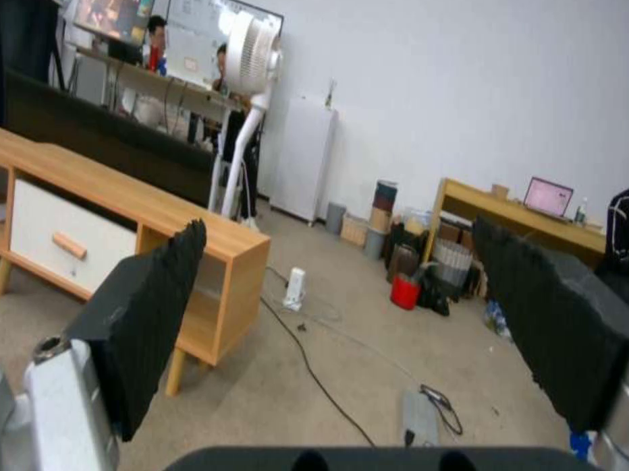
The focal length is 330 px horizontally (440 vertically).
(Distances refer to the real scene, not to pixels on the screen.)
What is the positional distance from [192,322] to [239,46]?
36.72 inches

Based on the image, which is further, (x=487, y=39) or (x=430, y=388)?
(x=487, y=39)

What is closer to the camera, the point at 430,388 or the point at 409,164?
the point at 430,388

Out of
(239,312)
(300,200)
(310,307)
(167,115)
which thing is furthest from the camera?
(300,200)

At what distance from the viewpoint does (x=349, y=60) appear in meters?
3.77

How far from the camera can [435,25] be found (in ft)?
11.54

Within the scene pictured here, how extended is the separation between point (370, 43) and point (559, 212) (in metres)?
2.27

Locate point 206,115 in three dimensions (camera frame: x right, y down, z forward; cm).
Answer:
(-88.8, -73.9, 268.1)

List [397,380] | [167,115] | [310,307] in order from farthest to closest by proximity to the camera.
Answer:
[167,115], [310,307], [397,380]

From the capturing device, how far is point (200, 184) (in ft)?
3.93

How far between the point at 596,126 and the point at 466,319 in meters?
2.21

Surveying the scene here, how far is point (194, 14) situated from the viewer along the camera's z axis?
3617 mm

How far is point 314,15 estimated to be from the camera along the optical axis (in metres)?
3.79

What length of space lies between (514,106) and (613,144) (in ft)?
3.13

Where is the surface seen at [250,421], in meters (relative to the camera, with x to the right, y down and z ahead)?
(-0.198, 0.434, 1.017)

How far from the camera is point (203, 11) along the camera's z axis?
361.3cm

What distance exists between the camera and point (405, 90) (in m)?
3.68

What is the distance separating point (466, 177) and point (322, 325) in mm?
2651

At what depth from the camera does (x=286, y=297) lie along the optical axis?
1.77 meters

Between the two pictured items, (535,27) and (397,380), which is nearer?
(397,380)

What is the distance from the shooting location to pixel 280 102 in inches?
157.90

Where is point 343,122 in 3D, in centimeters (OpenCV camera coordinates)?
(34.7, -100.8, 388.5)

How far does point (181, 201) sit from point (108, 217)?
9.43 inches
